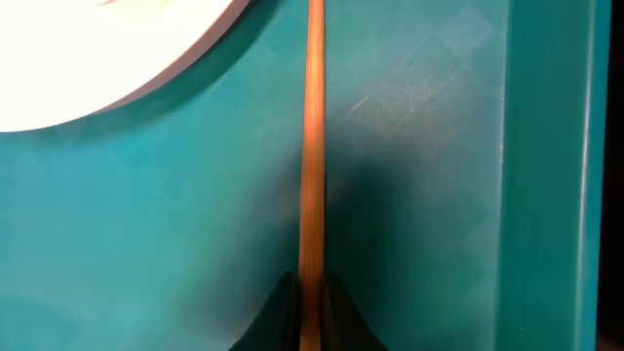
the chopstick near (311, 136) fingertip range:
0.047 metres.
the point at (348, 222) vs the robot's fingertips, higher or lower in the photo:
Higher.
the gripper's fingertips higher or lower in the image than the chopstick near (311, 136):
Lower.
